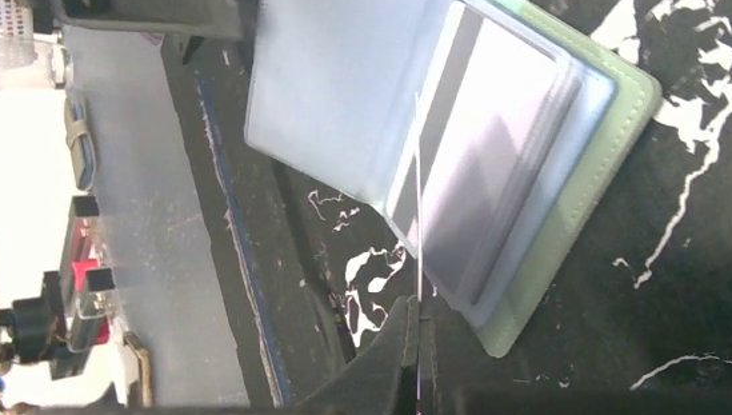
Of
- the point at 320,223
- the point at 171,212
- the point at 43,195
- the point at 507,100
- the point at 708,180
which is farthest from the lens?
the point at 43,195

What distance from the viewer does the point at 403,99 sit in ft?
0.714

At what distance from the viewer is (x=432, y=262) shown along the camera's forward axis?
20.9cm

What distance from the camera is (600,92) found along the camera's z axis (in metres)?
0.151

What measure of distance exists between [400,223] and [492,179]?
0.055 m

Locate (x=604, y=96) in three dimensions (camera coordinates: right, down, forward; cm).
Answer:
(6.4, -3.0, 15.1)

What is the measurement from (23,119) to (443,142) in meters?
2.626

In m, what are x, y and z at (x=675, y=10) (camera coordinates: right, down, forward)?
(0.079, -0.051, 0.141)

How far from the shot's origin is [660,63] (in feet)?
0.478

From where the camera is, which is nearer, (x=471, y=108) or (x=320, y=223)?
(x=471, y=108)

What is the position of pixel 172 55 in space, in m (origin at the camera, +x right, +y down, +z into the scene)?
(-0.155, -0.123, 0.493)

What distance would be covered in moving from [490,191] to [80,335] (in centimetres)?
91.4

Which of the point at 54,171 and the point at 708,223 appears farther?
the point at 54,171

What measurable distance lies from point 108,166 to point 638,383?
0.706 meters

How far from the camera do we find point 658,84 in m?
0.142

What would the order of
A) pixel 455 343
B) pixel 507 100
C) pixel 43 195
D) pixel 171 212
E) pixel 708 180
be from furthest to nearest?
pixel 43 195, pixel 171 212, pixel 507 100, pixel 708 180, pixel 455 343

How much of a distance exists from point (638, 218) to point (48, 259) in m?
2.412

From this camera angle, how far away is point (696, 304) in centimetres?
14.0

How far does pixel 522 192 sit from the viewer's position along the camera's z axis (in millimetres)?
172

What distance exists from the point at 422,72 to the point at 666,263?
0.354 ft

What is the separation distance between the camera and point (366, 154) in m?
0.234

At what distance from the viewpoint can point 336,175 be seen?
0.796ft

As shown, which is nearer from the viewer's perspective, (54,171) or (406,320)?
(406,320)
